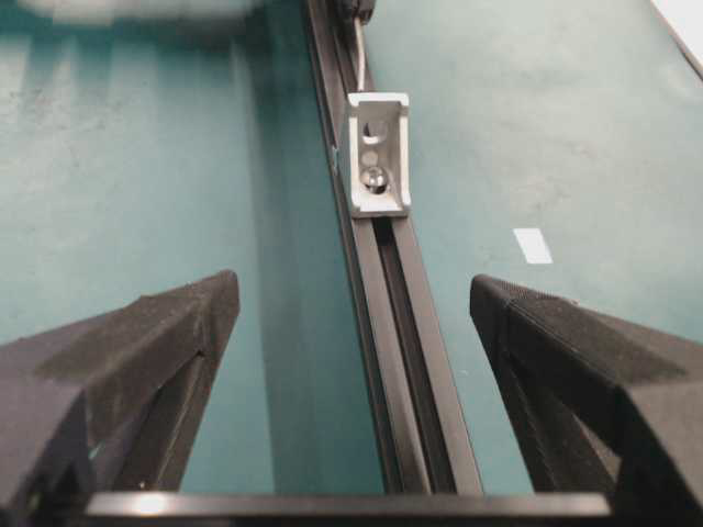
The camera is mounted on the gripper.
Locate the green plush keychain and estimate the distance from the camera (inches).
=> This photo doesn't show any green plush keychain.
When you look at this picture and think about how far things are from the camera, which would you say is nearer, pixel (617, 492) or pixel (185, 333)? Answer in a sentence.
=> Measured from the camera, the closer of pixel (617, 492) and pixel (185, 333) is pixel (617, 492).
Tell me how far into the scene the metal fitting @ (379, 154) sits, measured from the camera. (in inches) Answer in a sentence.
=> The metal fitting @ (379, 154) is at a depth of 8.8 in.
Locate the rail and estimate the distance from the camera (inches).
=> (401, 331), 7.5 in
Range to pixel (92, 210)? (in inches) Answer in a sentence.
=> The camera depth at pixel (92, 210) is 9.9 in.
